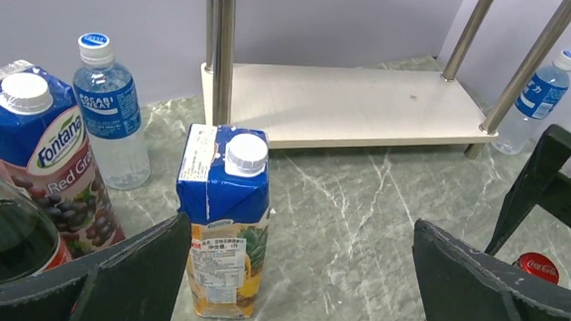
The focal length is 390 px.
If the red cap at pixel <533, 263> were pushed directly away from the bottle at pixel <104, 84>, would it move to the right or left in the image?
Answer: right
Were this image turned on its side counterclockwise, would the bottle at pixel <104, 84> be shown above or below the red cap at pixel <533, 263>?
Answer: below
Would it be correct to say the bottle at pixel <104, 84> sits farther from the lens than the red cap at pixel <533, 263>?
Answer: yes
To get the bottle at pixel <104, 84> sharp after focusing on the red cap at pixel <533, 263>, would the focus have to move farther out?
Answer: yes
